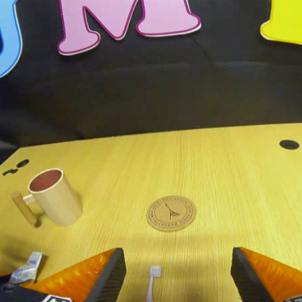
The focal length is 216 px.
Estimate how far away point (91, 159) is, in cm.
55.7
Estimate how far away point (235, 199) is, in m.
0.37
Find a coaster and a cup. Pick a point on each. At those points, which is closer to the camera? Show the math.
Coaster: at (171, 213), depth ≈ 36.5 cm
Cup: at (54, 198), depth ≈ 32.6 cm
Depths: 32.6 < 36.5
Closer: cup
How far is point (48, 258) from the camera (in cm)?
29.0
